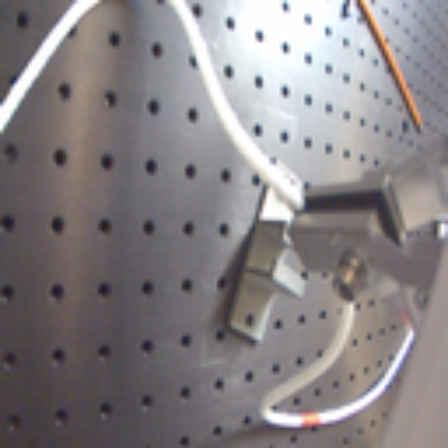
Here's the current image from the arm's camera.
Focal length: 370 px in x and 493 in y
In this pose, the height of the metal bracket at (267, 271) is 1.1in.
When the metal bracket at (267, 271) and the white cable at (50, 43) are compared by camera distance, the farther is the metal bracket.
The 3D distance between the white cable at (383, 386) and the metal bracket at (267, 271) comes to 8.8in.
